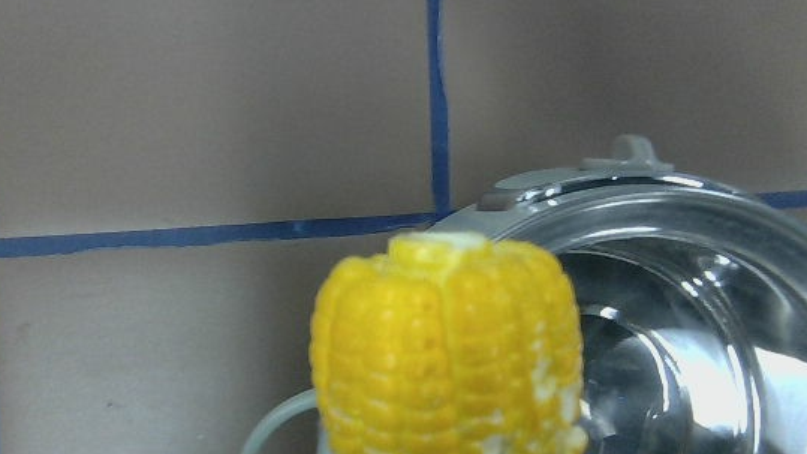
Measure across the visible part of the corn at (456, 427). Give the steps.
Real span ≈ 4.5 cm
Edges: (328, 432), (574, 424)
Apparent span = √((574 - 328)² + (432 - 424)²) = 246 px
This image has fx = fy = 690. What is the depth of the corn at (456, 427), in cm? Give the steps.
Depth = focal length × real span / apparent span = 690 × 4.5 / 246 = 12.6 cm
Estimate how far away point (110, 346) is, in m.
0.374
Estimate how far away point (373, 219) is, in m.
0.384
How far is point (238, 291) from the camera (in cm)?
37.9
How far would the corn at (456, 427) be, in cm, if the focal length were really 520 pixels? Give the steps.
Depth = focal length × real span / apparent span = 520 × 4.5 / 246 = 9.5 cm
